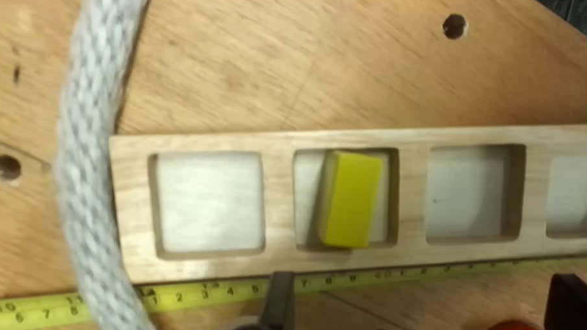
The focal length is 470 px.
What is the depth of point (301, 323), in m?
0.194
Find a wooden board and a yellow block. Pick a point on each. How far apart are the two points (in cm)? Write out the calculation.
Wooden board: at (232, 208), depth ~ 17.4 cm
Yellow block: at (353, 170), depth ~ 16.5 cm
Difference in the image plane ~ 4.6 cm
Depth difference = 17.4 - 16.5 = 0.9 cm
Straight-line distance = sqrt(difference in the image plane**2 + depth difference**2) = sqrt(4.6**2 + 0.9**2) = 4.7 cm
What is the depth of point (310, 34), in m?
0.169
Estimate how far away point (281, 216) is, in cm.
17.5
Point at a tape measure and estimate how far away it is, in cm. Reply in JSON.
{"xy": [29, 313], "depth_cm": 17.6}
